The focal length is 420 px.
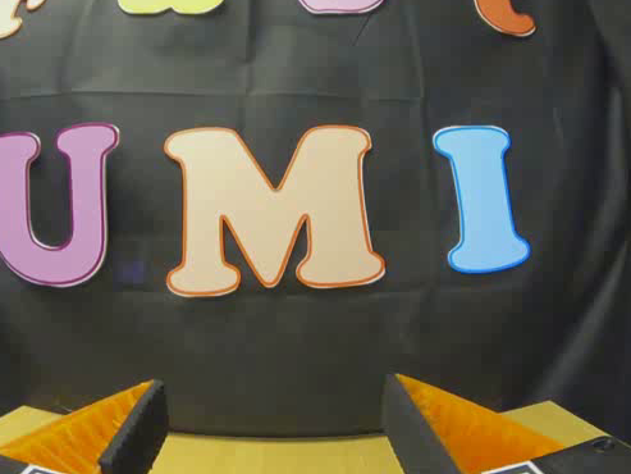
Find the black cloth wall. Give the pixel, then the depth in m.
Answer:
[251,355], 0.605 m

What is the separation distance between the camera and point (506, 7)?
25.75 inches

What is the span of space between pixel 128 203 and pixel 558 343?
813 mm

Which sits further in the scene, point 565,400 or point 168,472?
point 565,400

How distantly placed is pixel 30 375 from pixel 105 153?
0.487 metres

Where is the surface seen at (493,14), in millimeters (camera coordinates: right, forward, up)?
(372, 652, 490)

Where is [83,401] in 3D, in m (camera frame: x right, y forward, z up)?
(-0.398, 0.590, -0.344)

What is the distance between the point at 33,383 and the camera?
58.0 centimetres

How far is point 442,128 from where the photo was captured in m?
0.624

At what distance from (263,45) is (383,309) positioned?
51.2 centimetres

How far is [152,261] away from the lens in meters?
0.583

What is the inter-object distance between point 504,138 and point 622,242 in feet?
1.145

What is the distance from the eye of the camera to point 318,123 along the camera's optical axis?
59.8 centimetres

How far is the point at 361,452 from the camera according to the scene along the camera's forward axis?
24.08 inches

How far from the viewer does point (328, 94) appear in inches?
23.47

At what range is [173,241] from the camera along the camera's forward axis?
23.06 inches
